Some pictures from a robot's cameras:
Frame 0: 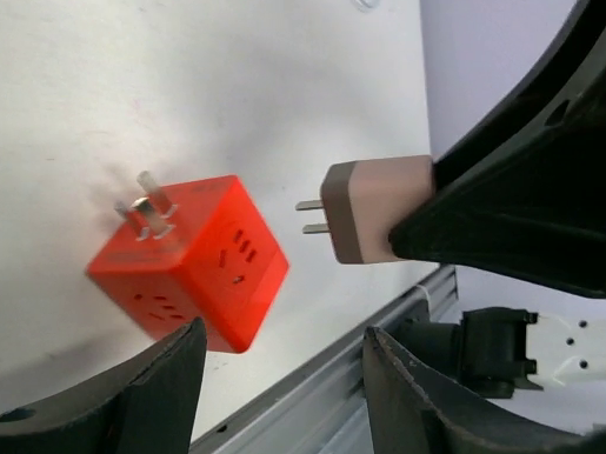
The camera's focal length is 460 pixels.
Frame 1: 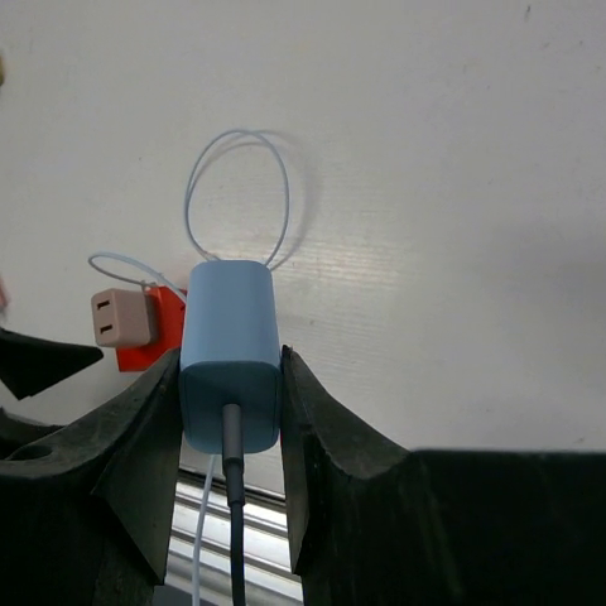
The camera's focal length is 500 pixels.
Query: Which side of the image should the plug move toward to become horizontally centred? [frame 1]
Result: Right.
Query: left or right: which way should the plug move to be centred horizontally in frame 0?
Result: Right.
